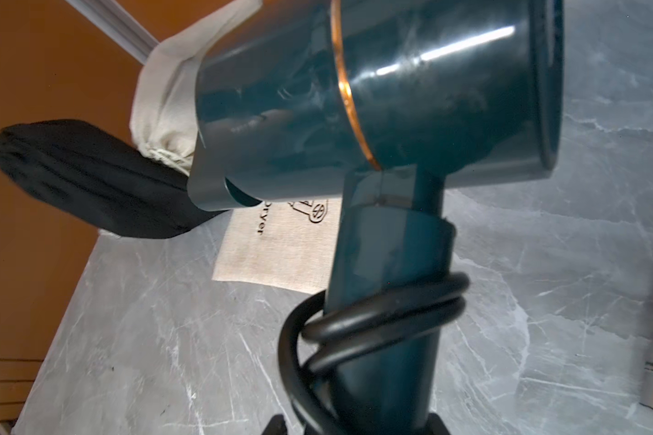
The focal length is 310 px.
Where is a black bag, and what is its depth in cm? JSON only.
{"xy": [69, 163], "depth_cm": 32.7}
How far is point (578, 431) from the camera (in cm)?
21.3
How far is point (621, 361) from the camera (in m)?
0.21
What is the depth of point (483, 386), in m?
0.24
